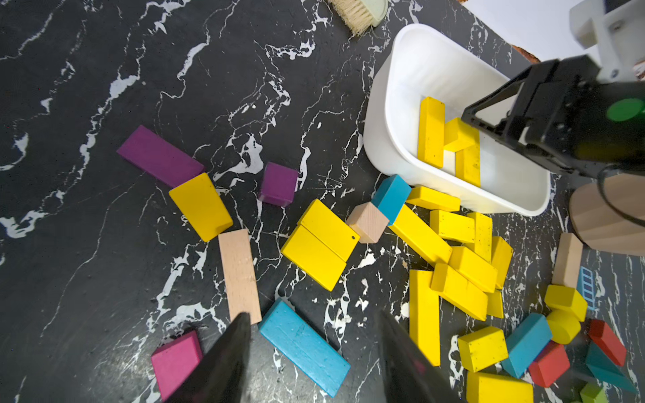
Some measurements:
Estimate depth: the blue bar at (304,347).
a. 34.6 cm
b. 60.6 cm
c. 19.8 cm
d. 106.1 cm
c
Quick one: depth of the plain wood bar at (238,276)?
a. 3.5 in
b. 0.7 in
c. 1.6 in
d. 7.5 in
d
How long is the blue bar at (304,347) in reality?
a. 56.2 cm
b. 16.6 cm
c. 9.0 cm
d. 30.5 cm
c
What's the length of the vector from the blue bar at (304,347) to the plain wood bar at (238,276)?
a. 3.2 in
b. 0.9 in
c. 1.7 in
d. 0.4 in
a
